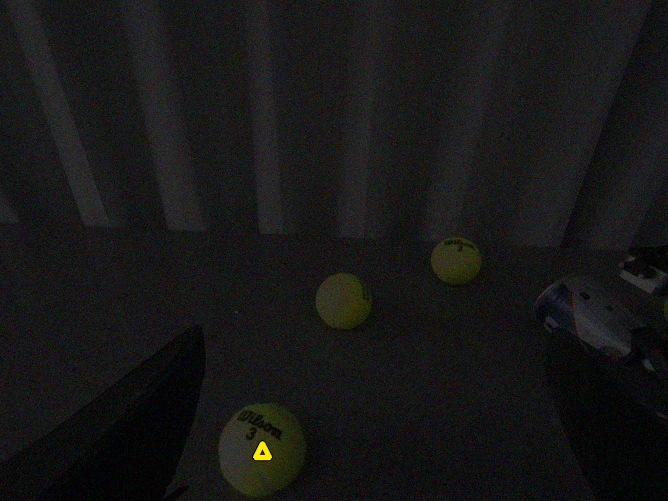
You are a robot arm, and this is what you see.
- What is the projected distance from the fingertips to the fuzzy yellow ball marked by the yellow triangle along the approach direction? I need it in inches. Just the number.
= 4
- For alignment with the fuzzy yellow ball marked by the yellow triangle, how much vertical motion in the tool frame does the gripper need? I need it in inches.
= 8 down
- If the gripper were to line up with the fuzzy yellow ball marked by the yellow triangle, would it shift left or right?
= left
